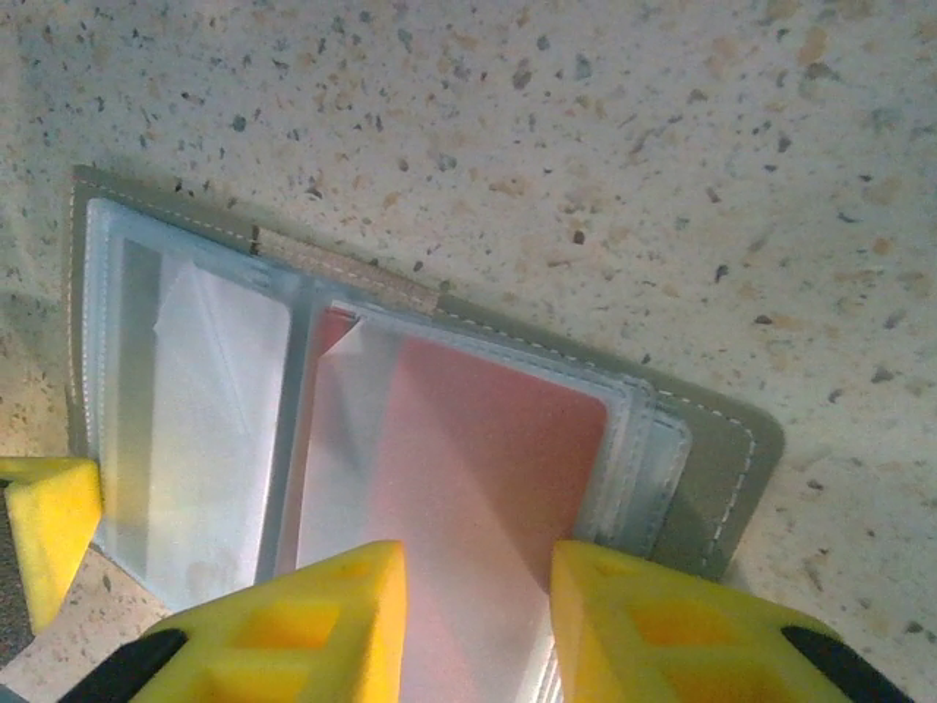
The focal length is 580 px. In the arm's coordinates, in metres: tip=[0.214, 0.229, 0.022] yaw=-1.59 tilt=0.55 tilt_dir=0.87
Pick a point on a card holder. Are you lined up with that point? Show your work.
Card holder: at (721, 459)
Going straight down, the gripper lands at: (493, 555)
Error right in the image ≈ 0.036 m
Error up in the image ≈ 0.020 m
Image right, in the arm's axes = (cos(yaw), sin(yaw)) = (cos(-1.59), sin(-1.59)) = (-0.019, -1.000)
Image up, in the arm's axes = (-sin(yaw), cos(yaw)) = (1.000, -0.019)
Move = error right × image right + error up × image up = 0.036 × (-0.019, -1.000) + 0.020 × (1.000, -0.019) = (0.019, -0.036) m
New position = tip + move = (0.214, 0.229) + (0.019, -0.036) = (0.233, 0.193) m
Length of the move = √(0.019² + (-0.036)²) = 0.041 m
Lined up (within 0.02 m)? 0.041 ≥ 0.02, so no
